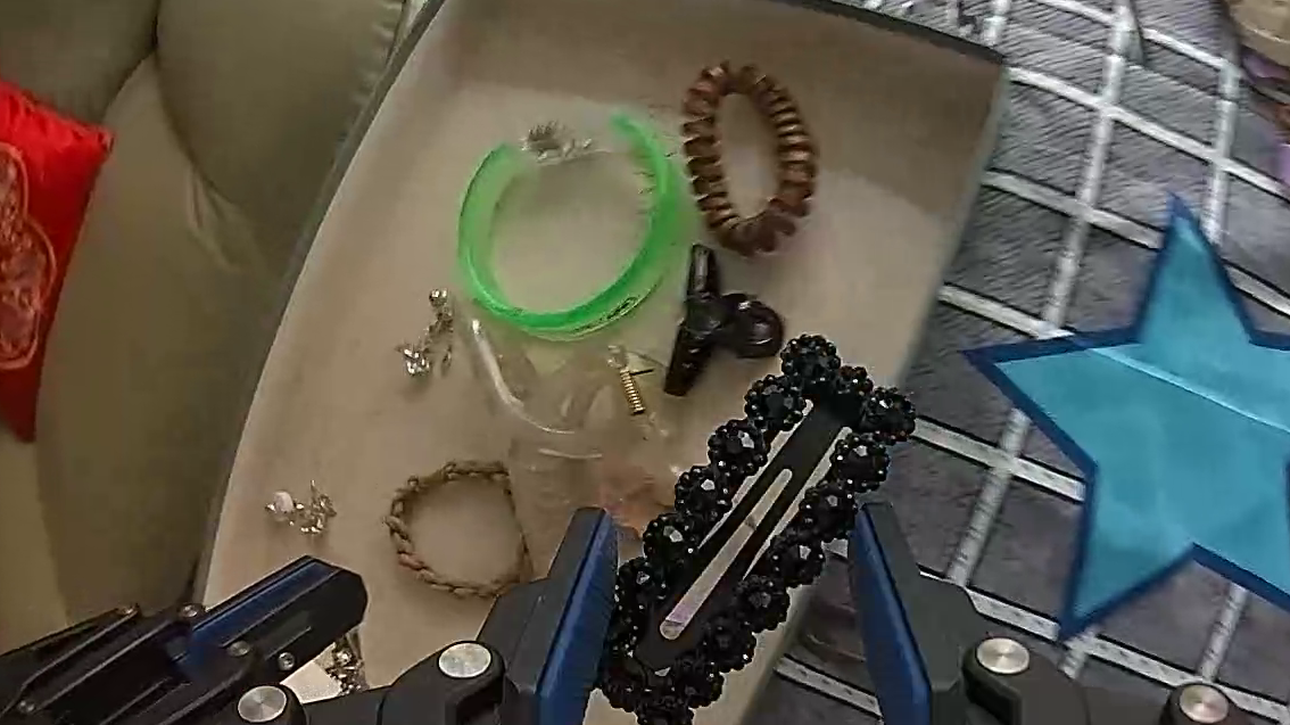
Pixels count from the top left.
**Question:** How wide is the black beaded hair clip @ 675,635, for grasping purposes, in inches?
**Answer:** About 1.1 in across.

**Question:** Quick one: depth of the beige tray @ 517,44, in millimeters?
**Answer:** Depth: 251 mm.

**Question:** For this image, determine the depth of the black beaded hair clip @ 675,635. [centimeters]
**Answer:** Roughly 11.6 cm.

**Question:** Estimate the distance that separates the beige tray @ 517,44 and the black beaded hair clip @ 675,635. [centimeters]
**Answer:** I get 23.1 cm.

